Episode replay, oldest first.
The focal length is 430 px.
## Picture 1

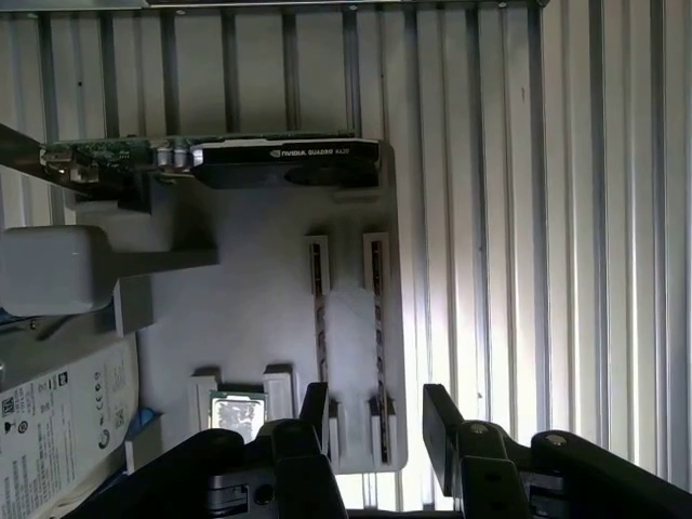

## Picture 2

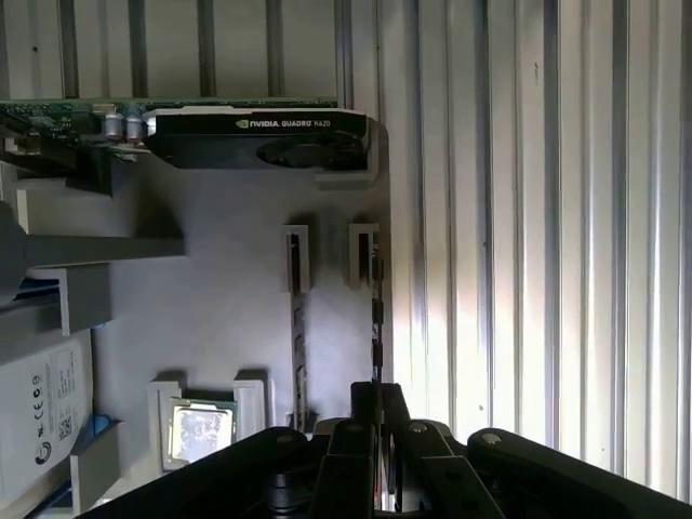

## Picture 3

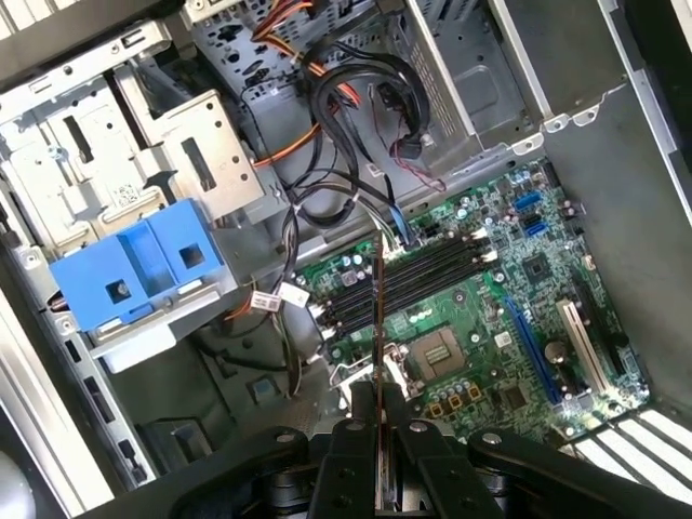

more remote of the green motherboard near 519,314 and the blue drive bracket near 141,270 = The green motherboard.
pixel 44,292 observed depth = 22 cm.
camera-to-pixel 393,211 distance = 35 cm.
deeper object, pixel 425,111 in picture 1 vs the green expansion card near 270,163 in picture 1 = Pixel 425,111 in picture 1.
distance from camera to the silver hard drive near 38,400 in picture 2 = 20 cm.
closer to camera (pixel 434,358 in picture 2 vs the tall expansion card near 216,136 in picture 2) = The tall expansion card near 216,136 in picture 2.
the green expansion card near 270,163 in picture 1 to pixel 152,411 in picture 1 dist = 19 cm.
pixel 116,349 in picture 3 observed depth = 23 cm.
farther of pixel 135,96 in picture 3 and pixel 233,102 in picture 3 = Pixel 233,102 in picture 3.
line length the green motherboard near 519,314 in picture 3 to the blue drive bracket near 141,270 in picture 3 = 30 cm.
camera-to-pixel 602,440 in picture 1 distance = 29 cm.
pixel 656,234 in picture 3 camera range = 28 cm.
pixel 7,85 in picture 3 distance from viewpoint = 21 cm.
